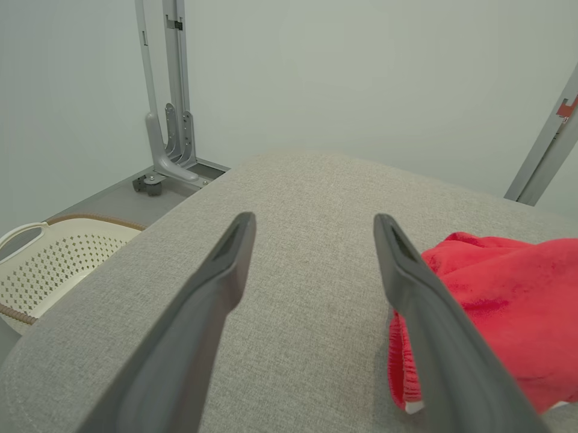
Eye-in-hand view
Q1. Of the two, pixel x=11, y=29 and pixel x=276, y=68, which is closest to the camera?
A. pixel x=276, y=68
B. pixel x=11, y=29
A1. B

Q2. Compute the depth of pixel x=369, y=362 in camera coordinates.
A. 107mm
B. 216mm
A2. B

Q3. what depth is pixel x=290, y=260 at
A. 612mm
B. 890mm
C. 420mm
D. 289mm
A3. D

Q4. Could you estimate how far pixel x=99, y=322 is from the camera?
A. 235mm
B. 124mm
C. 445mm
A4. A

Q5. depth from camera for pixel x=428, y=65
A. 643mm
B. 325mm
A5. A

